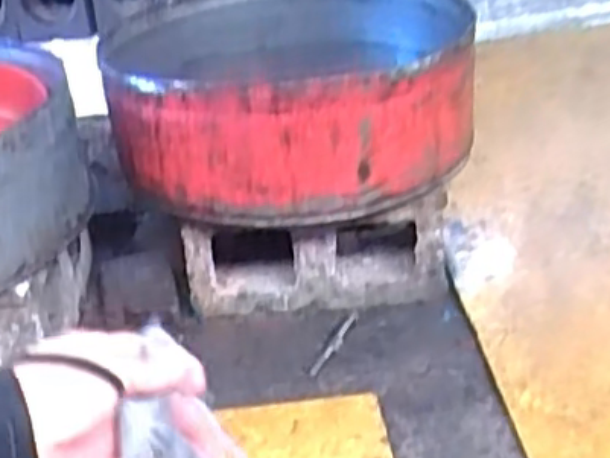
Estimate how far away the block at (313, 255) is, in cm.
138.8
